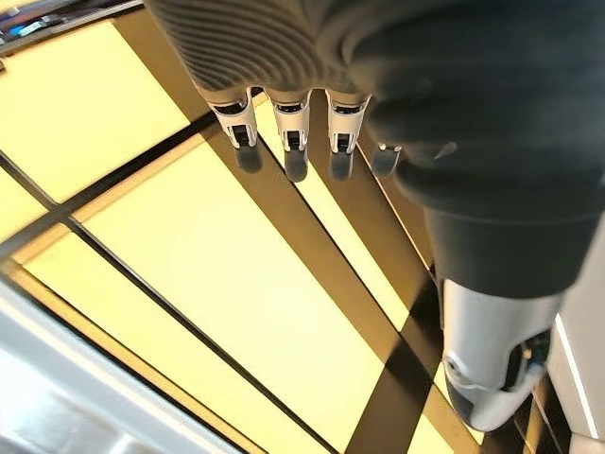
distance between the surface at <457, 334> and the surface at <541, 291> (mm): 25
distant one of the surface at <457, 334>, the surface at <532, 238>: surface at <457, 334>
the surface at <289, 67> depth (mm): 64
depth at the surface at <425, 186> (mm): 61
depth of the surface at <522, 365> (mm): 80
range to the surface at <541, 291> (mm): 66
the surface at <509, 350> distance to camera (mm): 78
